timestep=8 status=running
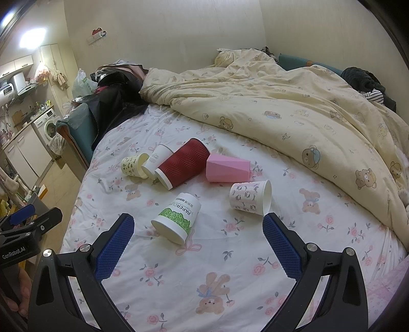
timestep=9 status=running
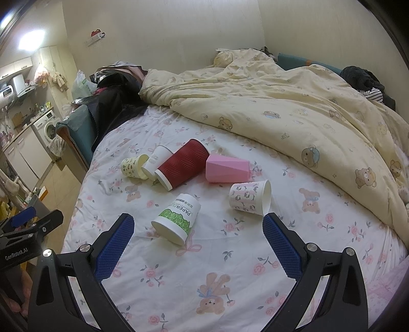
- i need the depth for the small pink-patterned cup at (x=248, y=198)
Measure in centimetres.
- About 26.9 cm.
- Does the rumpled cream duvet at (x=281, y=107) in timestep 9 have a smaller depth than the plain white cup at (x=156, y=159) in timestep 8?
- No.
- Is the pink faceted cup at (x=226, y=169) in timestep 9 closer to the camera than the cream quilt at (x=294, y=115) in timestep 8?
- Yes.
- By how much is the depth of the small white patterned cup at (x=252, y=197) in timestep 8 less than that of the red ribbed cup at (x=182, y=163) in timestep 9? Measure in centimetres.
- 10.1 cm.
